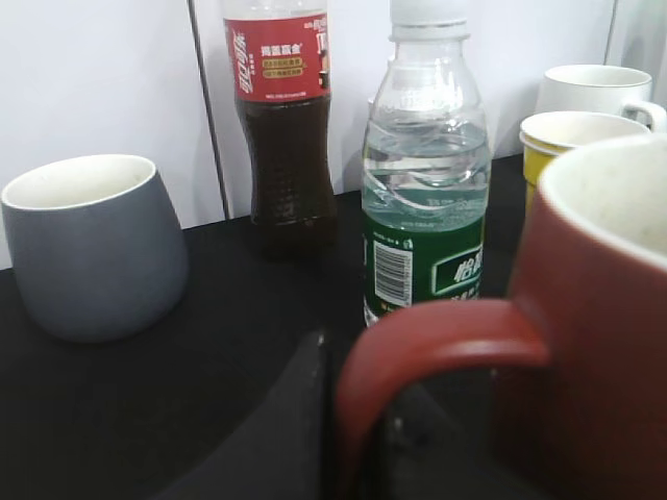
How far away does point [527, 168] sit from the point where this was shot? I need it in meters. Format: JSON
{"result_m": 0.320}
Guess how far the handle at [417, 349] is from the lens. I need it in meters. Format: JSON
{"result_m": 0.075}
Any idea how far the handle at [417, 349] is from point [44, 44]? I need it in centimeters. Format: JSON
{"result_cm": 35.5}
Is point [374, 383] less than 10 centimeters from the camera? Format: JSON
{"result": true}
